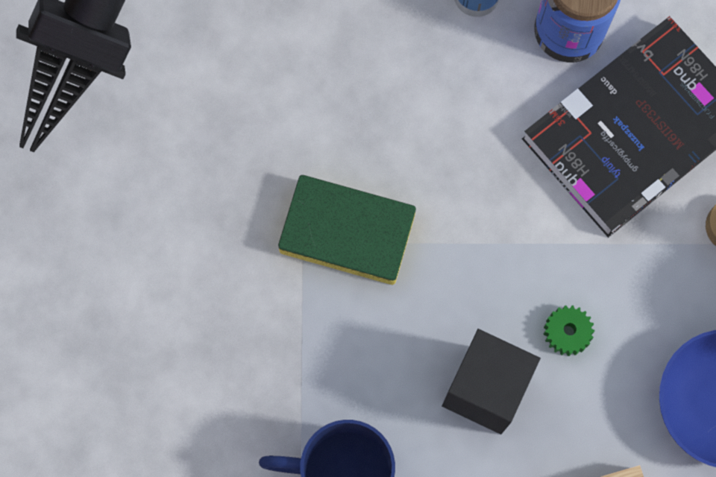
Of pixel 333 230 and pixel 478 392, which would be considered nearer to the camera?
pixel 478 392

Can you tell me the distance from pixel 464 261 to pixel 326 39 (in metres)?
0.249

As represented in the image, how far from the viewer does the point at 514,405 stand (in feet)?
4.353

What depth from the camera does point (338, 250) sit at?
142.5cm

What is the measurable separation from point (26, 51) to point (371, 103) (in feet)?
1.072

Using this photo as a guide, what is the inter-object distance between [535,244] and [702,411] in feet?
0.688

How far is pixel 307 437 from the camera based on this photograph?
4.628ft

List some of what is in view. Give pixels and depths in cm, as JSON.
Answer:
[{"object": "sponge", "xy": [347, 229], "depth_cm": 142.9}, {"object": "book", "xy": [632, 127], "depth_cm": 145.5}]

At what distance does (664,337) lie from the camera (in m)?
1.434

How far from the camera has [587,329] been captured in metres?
1.419

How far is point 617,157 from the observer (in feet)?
4.751

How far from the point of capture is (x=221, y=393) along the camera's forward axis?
141.9 cm

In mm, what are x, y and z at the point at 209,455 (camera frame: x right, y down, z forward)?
(-131, 191, 1407)

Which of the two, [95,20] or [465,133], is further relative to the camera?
[465,133]

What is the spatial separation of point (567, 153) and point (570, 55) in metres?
0.095

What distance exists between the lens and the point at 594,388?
142.3cm

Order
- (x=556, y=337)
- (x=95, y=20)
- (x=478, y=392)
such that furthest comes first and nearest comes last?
1. (x=556, y=337)
2. (x=478, y=392)
3. (x=95, y=20)

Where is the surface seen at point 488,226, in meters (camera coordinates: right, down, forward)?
(0.120, -0.011, 1.457)
